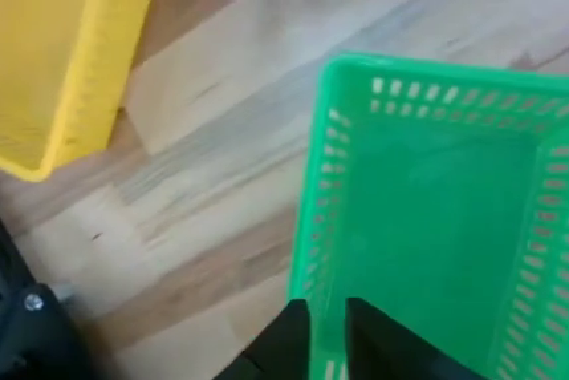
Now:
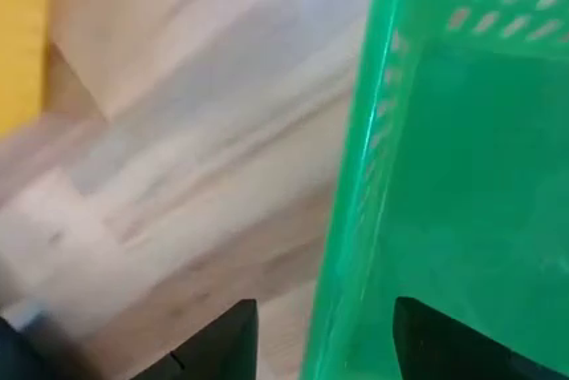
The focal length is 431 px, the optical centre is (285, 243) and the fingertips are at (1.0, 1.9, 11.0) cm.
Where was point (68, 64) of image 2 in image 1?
[129, 119]
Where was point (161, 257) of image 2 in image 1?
[173, 253]
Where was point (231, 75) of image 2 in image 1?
[236, 132]
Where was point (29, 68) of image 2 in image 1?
[107, 119]
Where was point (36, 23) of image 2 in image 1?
[117, 93]
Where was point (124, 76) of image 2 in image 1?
[164, 129]
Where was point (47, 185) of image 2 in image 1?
[99, 196]
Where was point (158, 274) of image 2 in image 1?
[168, 266]
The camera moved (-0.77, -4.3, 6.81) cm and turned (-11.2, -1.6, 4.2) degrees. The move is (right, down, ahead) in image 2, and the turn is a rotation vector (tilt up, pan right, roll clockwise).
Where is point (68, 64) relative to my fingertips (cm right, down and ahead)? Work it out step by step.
Match in image 1: (129, 119)
Lens distortion: small
Without the rotation = (129, 119) rotated by (11.2, 1.6, -4.2) degrees = (119, 36)
Shift in x = 119 - 68 = 51 px
Pixels from centre = 119 - 285 = -166 px
Depth = (focal length * move right - pixels from centre * move ahead) / shift = (431 * (-0.77) - (-166) * 6.81) / 51 = (-331.87 - (-1130.46)) / 51 = 798.59 / 51 = 15.7 cm
Right of the camera: about -8.1 cm
Down from the camera: about -6.6 cm
From the fingertips = (right, down, depth) - fingertips = (-8.1, -6.6, 15.7) - (1.0, 1.9, 11.0) = (-9.1, -8.5, 4.7) cm
Between the fingers? no
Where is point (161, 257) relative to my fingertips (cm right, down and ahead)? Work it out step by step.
Match in image 1: (173, 253)
Lens distortion: small
Without the rotation = (173, 253) rotated by (11.2, 1.6, -4.2) degrees = (182, 176)
Shift in y = 176 - 257 = -81 px
Pixels from centre = 176 - 243 = -67 px
Depth = (focal length * move down - pixels from centre * move ahead) / shift = (431 * (-4.3) - (-67) * 6.81) / (-81) = (-1853.3 - (-456.27)) / (-81) = -1397.03 / (-81) = 17.2 cm
Right of the camera = (x - centre x) * depth / focal length = (161 - 285) * 17.2 / 431 = -4.9 cm
Down from the camera = (y - centre y) * depth / focal length = (257 - 243) * 17.2 / 431 = 0.6 cm
From the fingertips = (right, down, depth) - fingertips = (-4.9, 0.6, 17.2) - (1.0, 1.9, 11.0) = (-5.9, -1.3, 6.2) cm
Between the fingers? no
